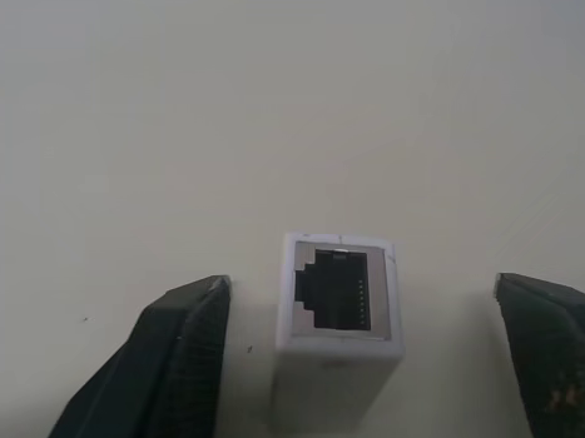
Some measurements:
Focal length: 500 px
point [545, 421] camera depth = 8 cm
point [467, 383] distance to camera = 10 cm
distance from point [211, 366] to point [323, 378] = 2 cm
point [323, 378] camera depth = 8 cm
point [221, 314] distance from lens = 10 cm
